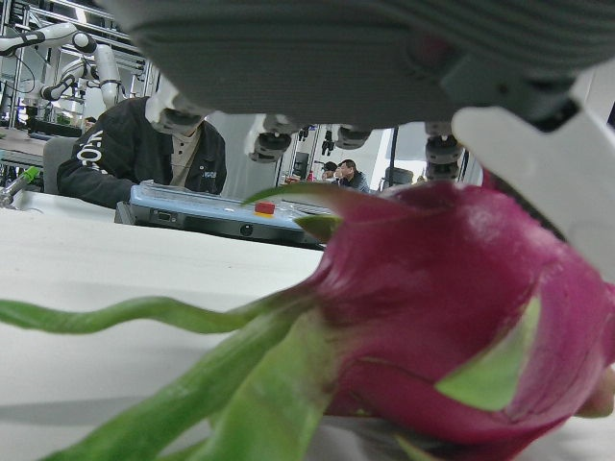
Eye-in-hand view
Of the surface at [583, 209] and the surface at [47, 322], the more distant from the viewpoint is the surface at [47, 322].
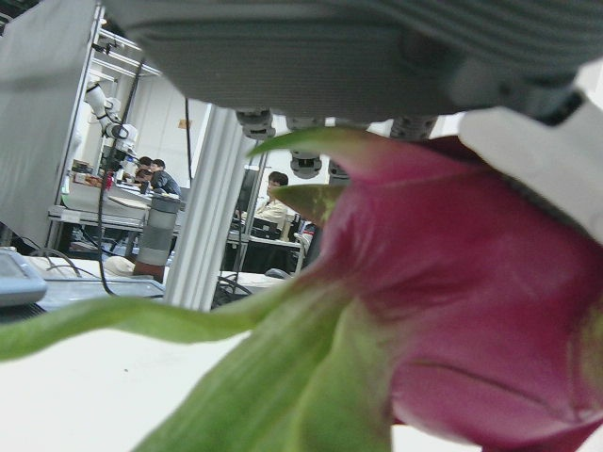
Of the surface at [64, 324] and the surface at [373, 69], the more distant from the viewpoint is the surface at [64, 324].
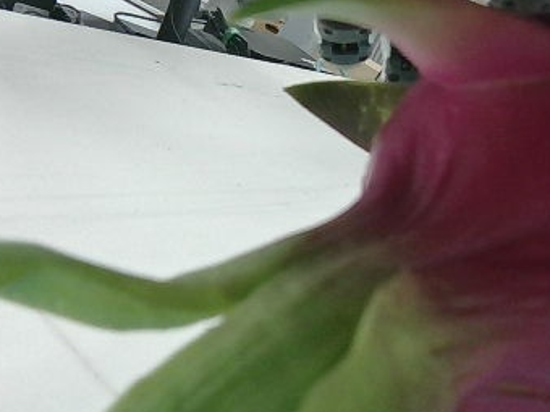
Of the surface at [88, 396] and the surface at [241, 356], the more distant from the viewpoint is the surface at [88, 396].
